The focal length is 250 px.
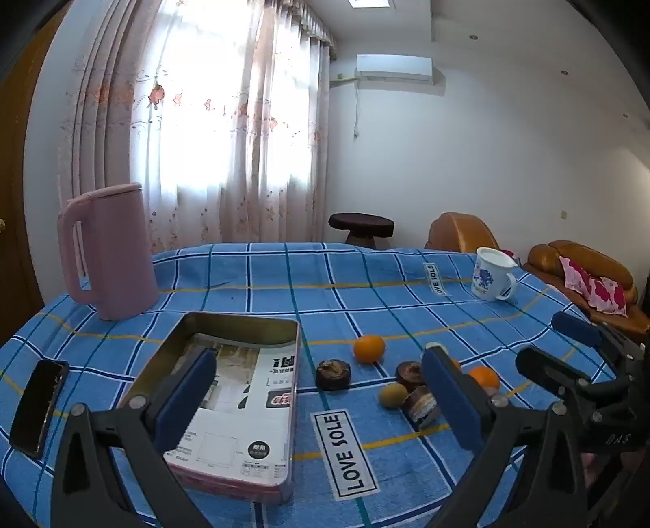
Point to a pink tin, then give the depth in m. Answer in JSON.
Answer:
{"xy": [279, 410], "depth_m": 0.215}

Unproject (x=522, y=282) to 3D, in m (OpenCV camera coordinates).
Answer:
(0.497, 0.011, 0.451)

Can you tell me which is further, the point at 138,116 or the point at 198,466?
the point at 138,116

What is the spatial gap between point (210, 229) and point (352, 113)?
2025 millimetres

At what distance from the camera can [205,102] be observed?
37.08 inches

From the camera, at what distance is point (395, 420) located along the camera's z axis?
20.8cm

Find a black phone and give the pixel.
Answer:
(38, 406)

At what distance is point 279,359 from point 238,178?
51.54 inches

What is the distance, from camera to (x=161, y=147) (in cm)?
80.7

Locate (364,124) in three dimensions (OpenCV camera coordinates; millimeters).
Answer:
(495, -1624, 2237)

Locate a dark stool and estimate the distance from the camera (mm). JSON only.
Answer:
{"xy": [360, 226], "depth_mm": 2114}

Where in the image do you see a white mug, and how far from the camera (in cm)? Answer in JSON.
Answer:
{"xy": [492, 276], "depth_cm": 43.0}

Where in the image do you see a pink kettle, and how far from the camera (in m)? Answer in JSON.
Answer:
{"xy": [108, 252], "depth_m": 0.280}

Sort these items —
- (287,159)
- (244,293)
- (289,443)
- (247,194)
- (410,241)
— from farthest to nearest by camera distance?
1. (410,241)
2. (287,159)
3. (247,194)
4. (244,293)
5. (289,443)

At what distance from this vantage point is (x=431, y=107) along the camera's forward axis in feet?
6.265

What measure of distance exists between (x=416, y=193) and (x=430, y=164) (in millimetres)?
348

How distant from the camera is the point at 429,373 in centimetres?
9.8

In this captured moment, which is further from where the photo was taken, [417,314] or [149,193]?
[149,193]

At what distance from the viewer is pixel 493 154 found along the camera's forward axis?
1.852m

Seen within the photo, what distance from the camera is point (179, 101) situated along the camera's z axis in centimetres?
80.5

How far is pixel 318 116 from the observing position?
82.10 inches

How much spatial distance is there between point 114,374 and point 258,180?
152.9cm
